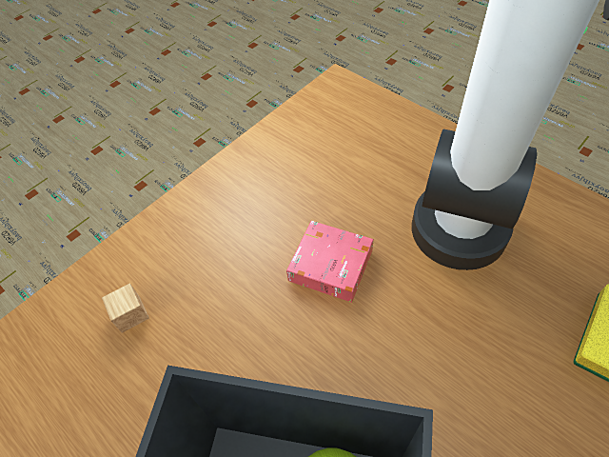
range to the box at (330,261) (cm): 58.7
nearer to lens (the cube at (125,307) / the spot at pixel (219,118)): cube at (125,307)
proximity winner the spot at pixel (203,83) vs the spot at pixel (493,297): spot at pixel (493,297)
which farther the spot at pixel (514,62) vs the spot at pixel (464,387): spot at pixel (464,387)
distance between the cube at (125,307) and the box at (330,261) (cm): 24.4
